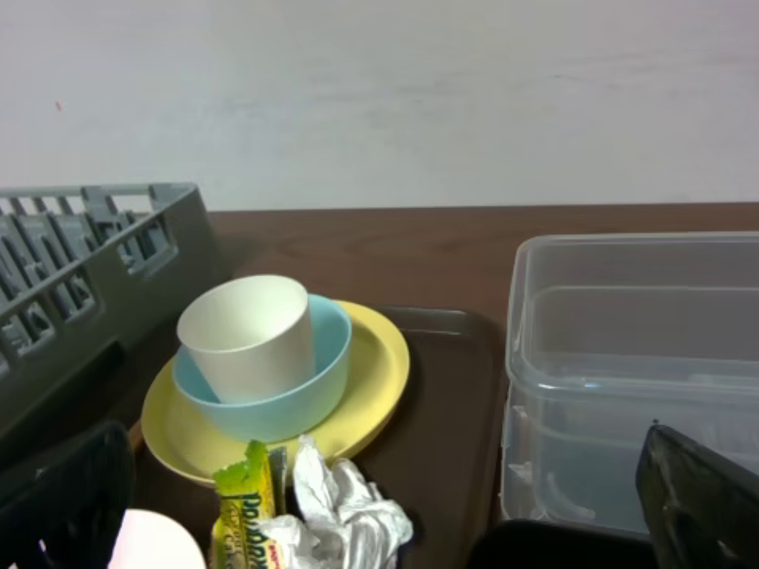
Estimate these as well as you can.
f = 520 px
If the white cup must leave the photo by the nearest side, which way does it travel, right or left? Format: JSON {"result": "left"}
If the white cup gets towed away from the middle of the image, which side goes first, left or right? Format: JSON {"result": "left"}
